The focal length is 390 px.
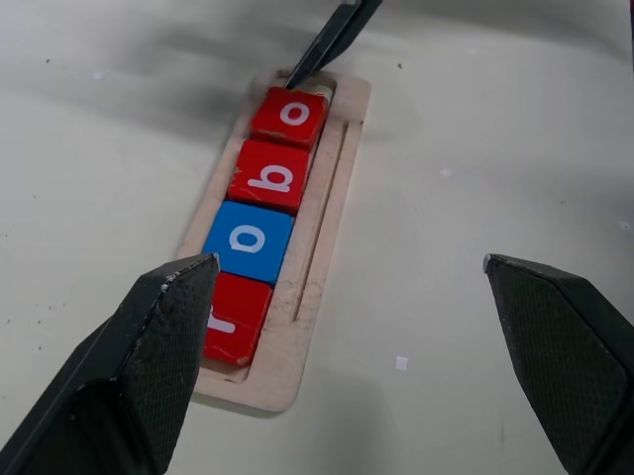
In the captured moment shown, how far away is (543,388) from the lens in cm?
7.7

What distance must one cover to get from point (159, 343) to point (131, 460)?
19 mm

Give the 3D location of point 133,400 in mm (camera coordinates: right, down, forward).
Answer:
(-29, 25, 61)

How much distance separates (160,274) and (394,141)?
0.141 meters

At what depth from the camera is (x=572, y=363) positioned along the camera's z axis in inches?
2.70

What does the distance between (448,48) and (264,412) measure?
21.1cm

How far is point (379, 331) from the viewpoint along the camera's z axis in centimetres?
14.8

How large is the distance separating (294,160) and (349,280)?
0.060 meters

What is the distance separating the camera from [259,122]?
0.183m

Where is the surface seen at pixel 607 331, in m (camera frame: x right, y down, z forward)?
(0.048, 0.015, 0.064)

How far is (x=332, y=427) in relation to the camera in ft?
0.431

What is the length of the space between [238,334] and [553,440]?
100 millimetres

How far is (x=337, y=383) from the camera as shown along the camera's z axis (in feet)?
0.452

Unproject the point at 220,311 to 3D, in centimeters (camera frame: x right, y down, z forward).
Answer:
(-3.5, 2.7, 14.4)

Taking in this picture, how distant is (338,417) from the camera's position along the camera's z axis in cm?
13.3

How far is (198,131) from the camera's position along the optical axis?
181mm

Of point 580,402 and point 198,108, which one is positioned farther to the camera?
point 198,108

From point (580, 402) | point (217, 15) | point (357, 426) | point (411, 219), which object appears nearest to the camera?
point (580, 402)

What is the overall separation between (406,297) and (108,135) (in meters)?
0.150

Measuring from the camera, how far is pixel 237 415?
0.131 metres

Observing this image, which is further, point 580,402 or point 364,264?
point 364,264

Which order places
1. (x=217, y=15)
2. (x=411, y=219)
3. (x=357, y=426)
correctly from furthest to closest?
(x=217, y=15) → (x=411, y=219) → (x=357, y=426)

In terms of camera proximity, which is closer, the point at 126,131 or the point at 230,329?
the point at 230,329
